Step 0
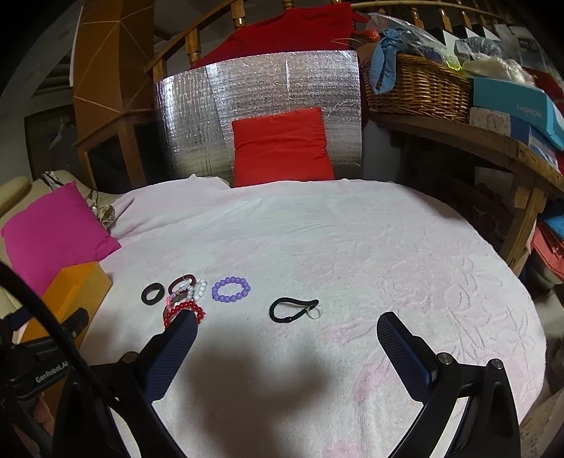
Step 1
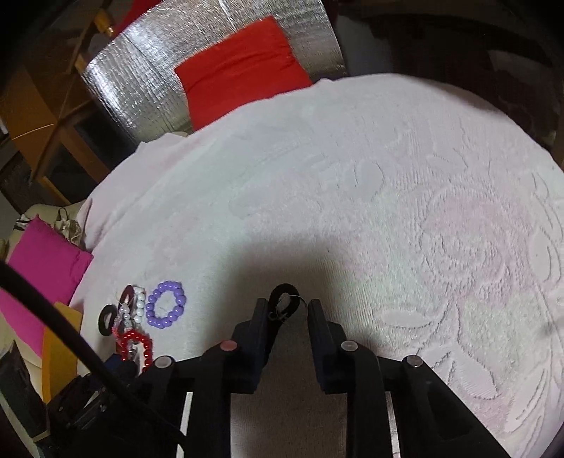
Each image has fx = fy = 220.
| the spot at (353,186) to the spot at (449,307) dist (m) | 0.128 |
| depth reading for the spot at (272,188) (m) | 0.219 |
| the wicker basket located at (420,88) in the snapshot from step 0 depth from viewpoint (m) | 0.427 |
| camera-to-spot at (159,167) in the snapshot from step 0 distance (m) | 0.942 |
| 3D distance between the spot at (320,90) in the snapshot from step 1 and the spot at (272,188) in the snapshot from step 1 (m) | 0.336 |
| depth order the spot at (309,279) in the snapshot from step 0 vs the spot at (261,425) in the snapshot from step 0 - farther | spot at (309,279) in the snapshot from step 0 |
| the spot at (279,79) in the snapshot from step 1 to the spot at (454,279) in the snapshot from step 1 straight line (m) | 0.661 |
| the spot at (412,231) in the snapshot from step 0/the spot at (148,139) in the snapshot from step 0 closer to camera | spot at (412,231) in the snapshot from step 0 |
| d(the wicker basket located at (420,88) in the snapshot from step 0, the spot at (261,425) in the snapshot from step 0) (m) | 0.834 |
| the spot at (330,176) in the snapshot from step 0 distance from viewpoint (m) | 0.832 |
